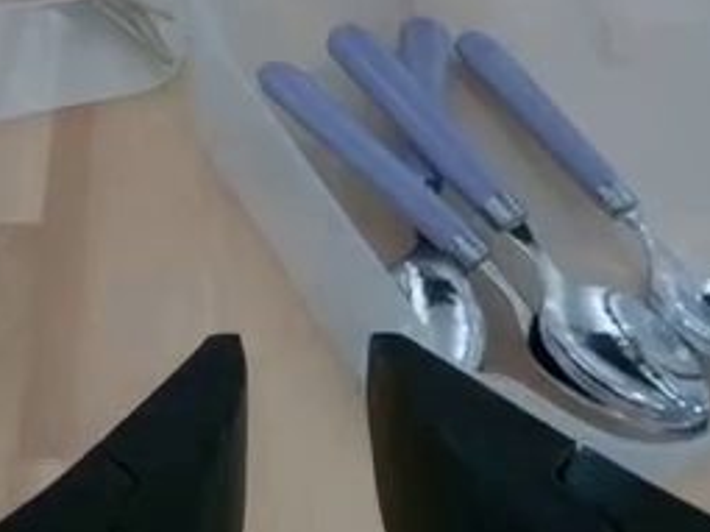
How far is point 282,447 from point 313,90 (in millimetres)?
121

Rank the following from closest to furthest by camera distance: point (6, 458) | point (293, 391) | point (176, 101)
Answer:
point (6, 458) → point (293, 391) → point (176, 101)

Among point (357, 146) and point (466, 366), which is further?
point (357, 146)

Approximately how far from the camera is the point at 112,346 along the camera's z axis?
0.261 meters

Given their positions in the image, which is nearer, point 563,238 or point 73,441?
point 73,441

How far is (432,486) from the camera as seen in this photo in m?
0.089

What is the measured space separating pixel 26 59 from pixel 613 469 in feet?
0.977

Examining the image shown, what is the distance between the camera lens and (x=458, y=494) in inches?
3.26

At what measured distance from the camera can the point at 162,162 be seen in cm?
30.5

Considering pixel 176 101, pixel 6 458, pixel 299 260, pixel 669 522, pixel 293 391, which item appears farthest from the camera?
pixel 176 101

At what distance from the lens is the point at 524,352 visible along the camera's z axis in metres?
0.278

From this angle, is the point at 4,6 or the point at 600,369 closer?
the point at 600,369

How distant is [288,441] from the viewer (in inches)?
10.02

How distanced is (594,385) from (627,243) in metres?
0.068

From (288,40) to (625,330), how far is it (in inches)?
6.54

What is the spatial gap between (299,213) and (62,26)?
0.126 metres

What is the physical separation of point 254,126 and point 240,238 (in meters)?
0.042

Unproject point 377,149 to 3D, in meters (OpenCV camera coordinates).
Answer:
(0.006, -0.038, 0.295)

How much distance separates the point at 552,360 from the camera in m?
0.270

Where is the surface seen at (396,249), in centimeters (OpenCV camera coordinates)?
(1.2, -0.6, 29.7)

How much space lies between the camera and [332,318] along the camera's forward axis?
280 mm

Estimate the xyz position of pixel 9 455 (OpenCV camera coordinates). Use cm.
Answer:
(-9.3, 5.1, 23.6)

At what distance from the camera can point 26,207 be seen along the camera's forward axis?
28.4cm
